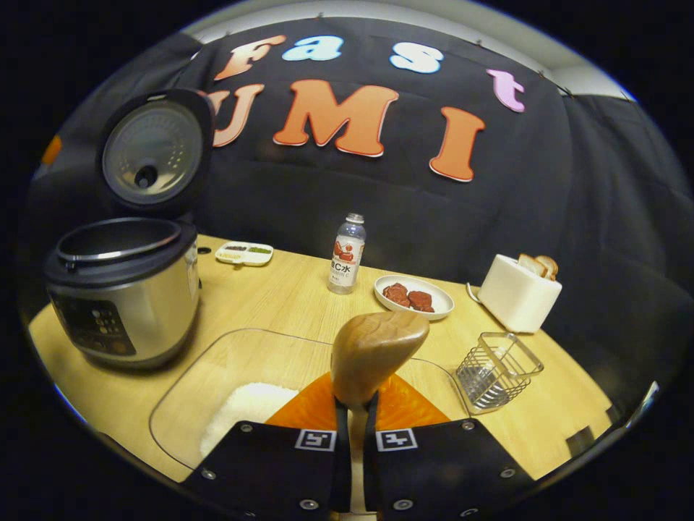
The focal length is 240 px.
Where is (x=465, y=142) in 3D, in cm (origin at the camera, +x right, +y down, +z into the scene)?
(37.6, -43.5, 58.2)

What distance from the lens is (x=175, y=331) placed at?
0.636 ft

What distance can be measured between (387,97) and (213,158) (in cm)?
62.0

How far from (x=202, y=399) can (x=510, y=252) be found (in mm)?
945

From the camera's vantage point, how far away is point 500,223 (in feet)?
2.19

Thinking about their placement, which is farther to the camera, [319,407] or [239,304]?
[239,304]

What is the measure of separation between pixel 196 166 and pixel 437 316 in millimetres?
519

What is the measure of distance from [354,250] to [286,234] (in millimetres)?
346

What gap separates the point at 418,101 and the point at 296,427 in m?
0.84

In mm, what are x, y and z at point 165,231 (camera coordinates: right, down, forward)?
(-221, -41, 217)

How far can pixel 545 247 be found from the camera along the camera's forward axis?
0.68m

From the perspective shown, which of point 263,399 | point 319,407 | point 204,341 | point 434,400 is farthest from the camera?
point 204,341

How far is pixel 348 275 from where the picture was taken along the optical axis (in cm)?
49.2

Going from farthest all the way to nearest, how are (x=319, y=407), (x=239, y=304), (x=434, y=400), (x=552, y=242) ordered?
1. (x=552, y=242)
2. (x=239, y=304)
3. (x=434, y=400)
4. (x=319, y=407)

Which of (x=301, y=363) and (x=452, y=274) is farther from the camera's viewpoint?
(x=452, y=274)

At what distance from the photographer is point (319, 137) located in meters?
0.61

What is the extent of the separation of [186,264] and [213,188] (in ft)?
2.02

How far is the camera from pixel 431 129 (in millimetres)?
577

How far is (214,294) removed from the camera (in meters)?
0.40

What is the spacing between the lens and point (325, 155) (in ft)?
2.07

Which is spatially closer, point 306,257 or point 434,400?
point 434,400

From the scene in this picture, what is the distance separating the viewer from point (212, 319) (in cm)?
32.8

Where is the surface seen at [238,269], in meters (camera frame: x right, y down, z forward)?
(-0.273, 0.024, 0.536)
